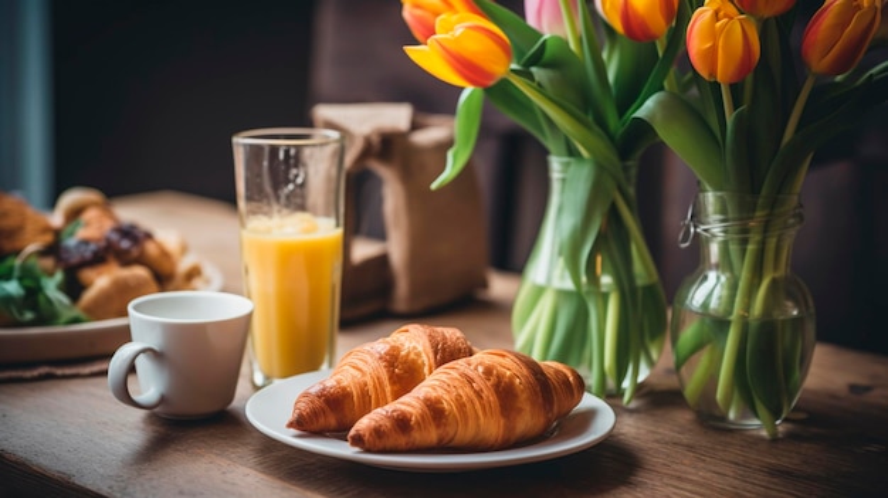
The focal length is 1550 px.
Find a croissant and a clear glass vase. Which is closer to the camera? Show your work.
Croissant: at (473, 406), depth ≈ 88.0 cm
Clear glass vase: at (592, 284), depth ≈ 102.0 cm
Compare the depths: 88.0 < 102.0
Closer: croissant
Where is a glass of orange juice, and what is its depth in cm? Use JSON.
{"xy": [291, 244], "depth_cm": 106.3}
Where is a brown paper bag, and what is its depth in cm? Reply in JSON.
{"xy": [409, 210], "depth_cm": 128.7}
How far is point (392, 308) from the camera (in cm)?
129.3
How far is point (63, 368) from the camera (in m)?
1.090
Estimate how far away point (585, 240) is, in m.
1.003
